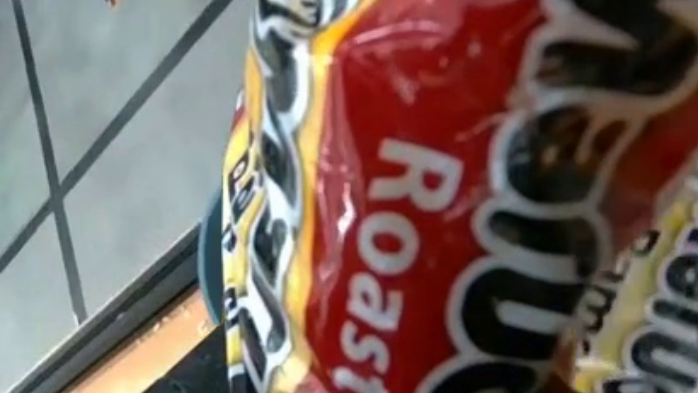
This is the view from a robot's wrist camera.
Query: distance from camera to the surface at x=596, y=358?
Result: roughly 116 mm
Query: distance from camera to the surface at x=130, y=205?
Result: roughly 1647 mm
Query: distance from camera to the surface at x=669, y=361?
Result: roughly 113 mm
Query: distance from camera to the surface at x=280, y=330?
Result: roughly 61 mm
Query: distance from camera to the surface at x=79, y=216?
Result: roughly 1805 mm
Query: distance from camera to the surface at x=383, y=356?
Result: roughly 55 mm
